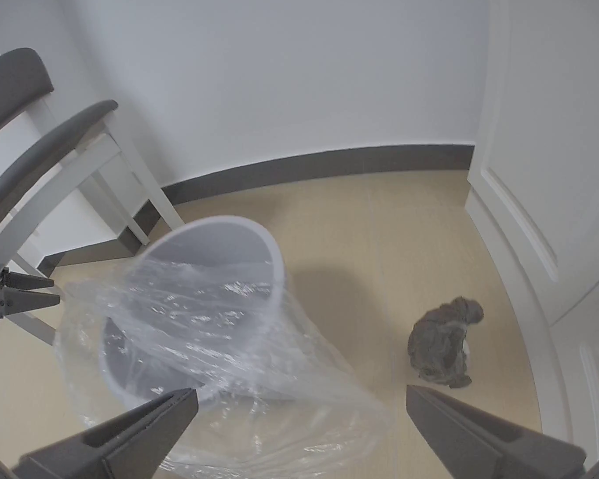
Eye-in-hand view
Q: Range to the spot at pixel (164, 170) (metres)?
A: Its depth is about 0.795 m.
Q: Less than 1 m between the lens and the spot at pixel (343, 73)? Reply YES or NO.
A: YES
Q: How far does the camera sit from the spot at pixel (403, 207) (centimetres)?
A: The spot at pixel (403, 207) sits about 59.1 cm away.
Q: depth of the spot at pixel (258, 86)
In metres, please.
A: I'd estimate 0.590 m.
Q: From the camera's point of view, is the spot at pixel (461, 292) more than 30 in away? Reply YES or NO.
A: NO
